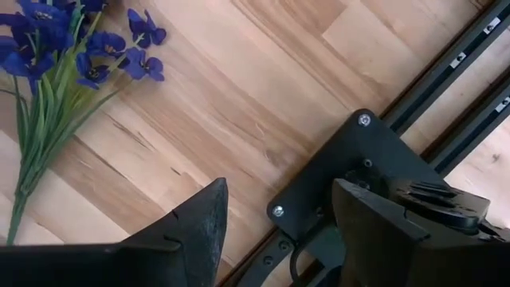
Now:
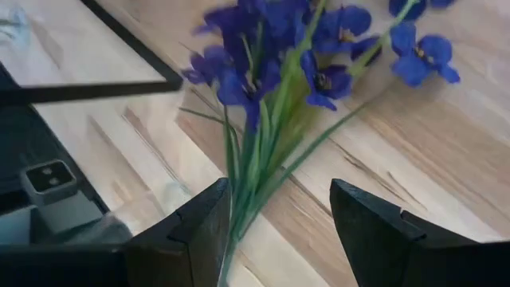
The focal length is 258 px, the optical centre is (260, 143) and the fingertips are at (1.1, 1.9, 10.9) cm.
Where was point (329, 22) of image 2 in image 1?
[97, 39]
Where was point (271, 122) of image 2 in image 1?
[56, 95]
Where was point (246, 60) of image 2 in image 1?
[32, 49]
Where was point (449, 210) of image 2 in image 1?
[168, 150]
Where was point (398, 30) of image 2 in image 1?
[131, 51]
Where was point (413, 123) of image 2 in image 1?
[148, 102]
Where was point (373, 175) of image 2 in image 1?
[131, 134]
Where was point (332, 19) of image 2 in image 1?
[98, 38]
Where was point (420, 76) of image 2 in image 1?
[140, 75]
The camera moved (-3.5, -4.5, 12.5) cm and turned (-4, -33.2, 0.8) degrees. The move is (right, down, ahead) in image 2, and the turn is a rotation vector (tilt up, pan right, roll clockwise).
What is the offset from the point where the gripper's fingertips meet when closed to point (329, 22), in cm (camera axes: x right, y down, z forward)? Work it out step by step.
Match in image 1: (97, 39)
Lens distortion: small
Without the rotation = (97, 39) rotated by (4, 33.2, -0.8) degrees = (261, 37)
Parallax in x = 261 - 329 = -68 px
Pixels from centre = 261 - 260 = 1 px
Depth = (focal length · move right - pixels from centre · move ahead) / parallax = (258 · (-3.5) - 1 · 12.5) / (-68) = (-903 - 12.5) / (-68) = -915.5 / (-68) = 13.5 cm
Right of the camera = (x - centre x) · depth / focal length = (329 - 260) · 13.5 / 258 = 3.6 cm
Down from the camera = (y - centre y) · depth / focal length = (22 - 143) · 13.5 / 258 = -6.3 cm
Offset = (right, down, depth) - fingertips = (3.6, -6.3, 13.5) - (1.1, 1.9, 10.9) = (2.5, -8.2, 2.6) cm
Between the fingers? no
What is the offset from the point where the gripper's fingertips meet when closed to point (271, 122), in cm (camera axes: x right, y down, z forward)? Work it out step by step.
Match in image 1: (56, 95)
Lens distortion: small, but the shift is too small to rely on once the turn is undone
Depth ≈ 14.9 cm
Right of the camera = (x - centre x) · depth / focal length = (271 - 260) · 14.9 / 258 = 0.6 cm
Down from the camera = (y - centre y) · depth / focal length = (122 - 143) · 14.9 / 258 = -1.2 cm
Offset = (right, down, depth) - fingertips = (0.6, -1.2, 14.9) - (1.1, 1.9, 10.9) = (-0.5, -3.1, 4.0) cm
Between the fingers? no
